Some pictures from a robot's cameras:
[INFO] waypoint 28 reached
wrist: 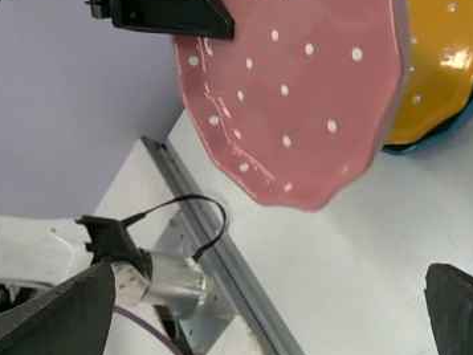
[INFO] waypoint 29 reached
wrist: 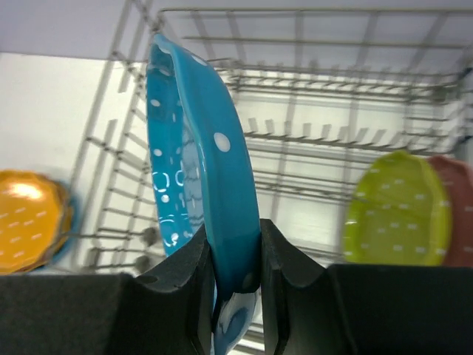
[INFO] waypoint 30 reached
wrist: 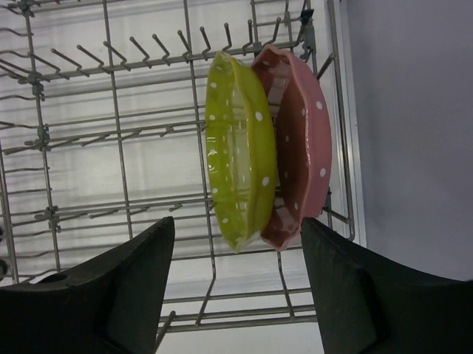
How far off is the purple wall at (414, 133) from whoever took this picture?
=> roughly 29.1 centimetres
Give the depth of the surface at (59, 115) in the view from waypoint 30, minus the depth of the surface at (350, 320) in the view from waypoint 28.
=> -7.8 centimetres
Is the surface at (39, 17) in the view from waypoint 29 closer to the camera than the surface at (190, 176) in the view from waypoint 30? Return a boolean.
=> false
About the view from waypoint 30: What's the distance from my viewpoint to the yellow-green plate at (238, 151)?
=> roughly 30.2 centimetres
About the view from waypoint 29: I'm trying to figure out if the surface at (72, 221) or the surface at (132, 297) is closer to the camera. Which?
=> the surface at (132, 297)
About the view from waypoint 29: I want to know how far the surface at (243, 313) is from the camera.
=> roughly 12.1 centimetres
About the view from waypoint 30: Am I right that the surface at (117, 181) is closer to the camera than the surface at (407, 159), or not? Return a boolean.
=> false
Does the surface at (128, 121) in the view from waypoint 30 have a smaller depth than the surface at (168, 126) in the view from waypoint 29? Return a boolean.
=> false
